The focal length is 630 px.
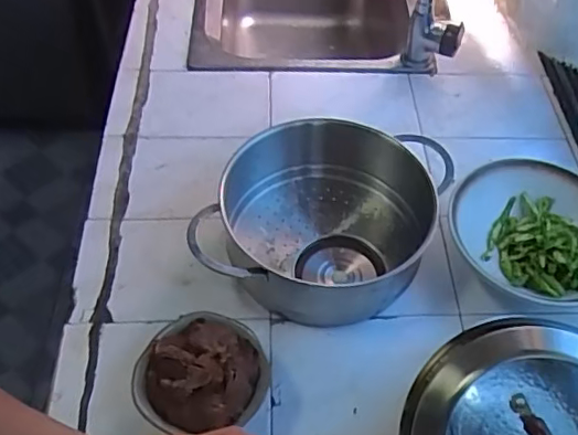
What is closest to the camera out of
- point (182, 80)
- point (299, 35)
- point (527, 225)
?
point (527, 225)

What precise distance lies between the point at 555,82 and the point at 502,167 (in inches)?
10.30

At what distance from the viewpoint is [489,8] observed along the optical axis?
3.422ft

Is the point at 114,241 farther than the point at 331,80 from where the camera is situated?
No

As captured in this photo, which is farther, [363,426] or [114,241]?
[114,241]

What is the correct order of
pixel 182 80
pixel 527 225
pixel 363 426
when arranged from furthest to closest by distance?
pixel 182 80 > pixel 527 225 > pixel 363 426

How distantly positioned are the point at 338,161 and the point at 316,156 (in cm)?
3.0

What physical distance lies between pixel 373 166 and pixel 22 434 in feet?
1.791

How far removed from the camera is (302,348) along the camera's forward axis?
0.705m

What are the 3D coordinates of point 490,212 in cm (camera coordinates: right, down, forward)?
(25.7, -0.6, 78.6)

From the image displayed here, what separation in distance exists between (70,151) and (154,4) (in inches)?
32.17

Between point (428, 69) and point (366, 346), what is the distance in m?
0.491

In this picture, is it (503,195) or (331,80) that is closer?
(503,195)

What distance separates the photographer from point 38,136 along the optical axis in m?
1.784

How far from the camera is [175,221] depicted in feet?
2.650

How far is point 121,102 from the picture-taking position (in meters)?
0.953

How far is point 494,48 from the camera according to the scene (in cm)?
105.7

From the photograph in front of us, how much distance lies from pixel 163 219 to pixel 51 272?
897mm

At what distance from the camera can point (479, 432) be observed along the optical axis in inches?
25.61

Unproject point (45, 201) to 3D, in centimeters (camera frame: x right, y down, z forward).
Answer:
(-64.0, -4.2, 169.5)

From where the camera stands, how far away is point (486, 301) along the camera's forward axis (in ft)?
2.376

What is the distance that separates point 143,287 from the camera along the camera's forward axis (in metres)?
0.752

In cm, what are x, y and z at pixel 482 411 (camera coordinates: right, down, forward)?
(20.4, 20.4, 64.9)
